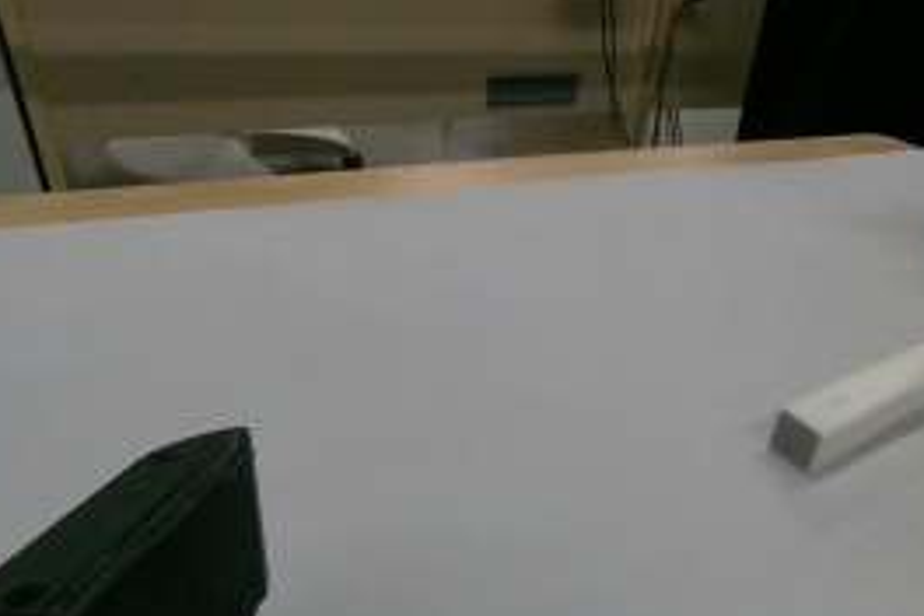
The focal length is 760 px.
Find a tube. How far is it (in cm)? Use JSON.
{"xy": [866, 404], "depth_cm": 27.2}
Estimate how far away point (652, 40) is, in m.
1.548
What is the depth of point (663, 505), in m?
0.248
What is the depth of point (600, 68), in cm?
155.2
